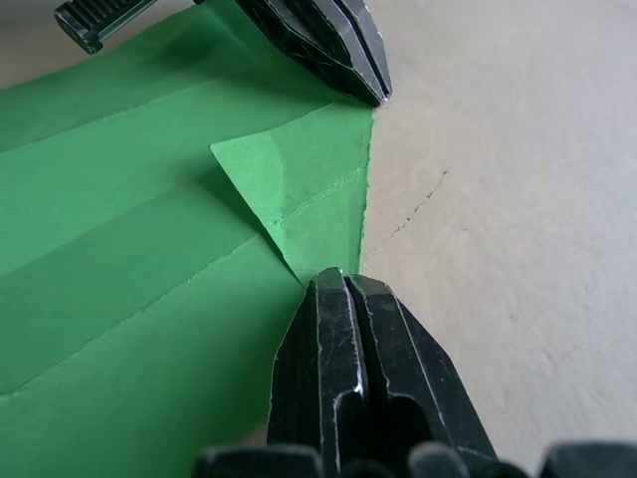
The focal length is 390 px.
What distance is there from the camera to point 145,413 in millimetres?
89

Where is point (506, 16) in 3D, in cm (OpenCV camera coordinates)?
(7.9, -9.3, 16.3)

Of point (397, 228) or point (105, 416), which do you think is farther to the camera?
point (397, 228)

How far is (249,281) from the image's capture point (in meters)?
0.107

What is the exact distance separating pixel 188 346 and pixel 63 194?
6.8 cm

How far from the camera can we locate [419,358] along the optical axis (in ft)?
0.213

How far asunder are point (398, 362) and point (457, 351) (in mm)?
45

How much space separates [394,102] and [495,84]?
40 mm

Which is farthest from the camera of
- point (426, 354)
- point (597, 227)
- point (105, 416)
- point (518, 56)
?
point (518, 56)

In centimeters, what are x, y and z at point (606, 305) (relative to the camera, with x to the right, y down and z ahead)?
(7.9, 1.9, 10.5)

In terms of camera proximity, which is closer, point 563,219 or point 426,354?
point 426,354

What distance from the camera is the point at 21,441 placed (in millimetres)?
86

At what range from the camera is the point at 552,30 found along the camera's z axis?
158 mm

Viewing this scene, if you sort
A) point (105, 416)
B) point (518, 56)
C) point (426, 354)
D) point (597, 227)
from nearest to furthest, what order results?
point (426, 354), point (105, 416), point (597, 227), point (518, 56)

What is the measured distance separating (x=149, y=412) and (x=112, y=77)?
0.124m

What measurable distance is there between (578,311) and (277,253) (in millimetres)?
84

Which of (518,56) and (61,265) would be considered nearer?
(61,265)

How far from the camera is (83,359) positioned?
95 millimetres

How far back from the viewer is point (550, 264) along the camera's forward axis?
0.112 m

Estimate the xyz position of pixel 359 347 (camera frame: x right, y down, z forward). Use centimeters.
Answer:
(0.7, 1.9, 6.7)

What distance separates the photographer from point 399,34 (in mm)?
158

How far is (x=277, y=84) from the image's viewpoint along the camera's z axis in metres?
0.148

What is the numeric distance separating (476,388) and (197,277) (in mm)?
78
